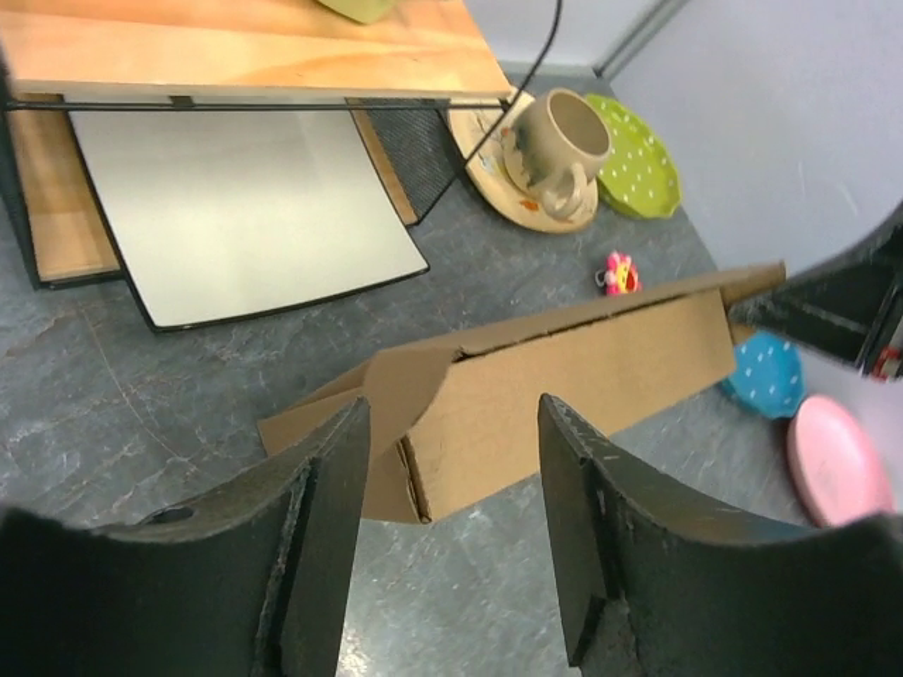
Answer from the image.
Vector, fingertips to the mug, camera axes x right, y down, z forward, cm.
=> 9.6, -20.6, 38.5
